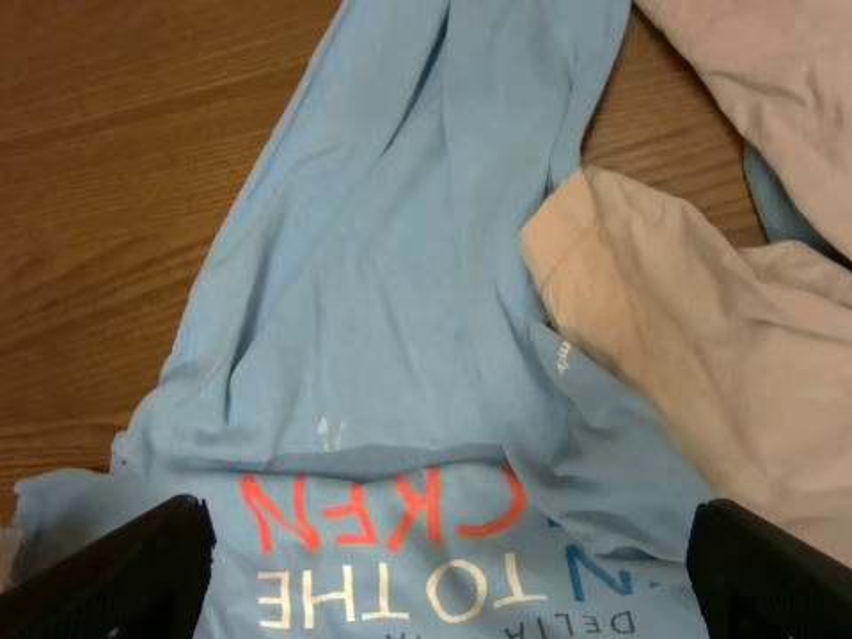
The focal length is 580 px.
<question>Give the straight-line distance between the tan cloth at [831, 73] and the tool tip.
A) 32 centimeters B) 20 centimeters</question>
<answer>A)</answer>
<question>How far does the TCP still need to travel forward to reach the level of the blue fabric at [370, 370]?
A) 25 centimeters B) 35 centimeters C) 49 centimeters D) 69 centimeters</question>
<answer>A)</answer>
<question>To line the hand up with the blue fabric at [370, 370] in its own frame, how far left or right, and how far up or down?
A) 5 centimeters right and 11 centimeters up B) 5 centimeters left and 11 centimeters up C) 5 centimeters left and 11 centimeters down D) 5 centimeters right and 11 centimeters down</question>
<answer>C)</answer>
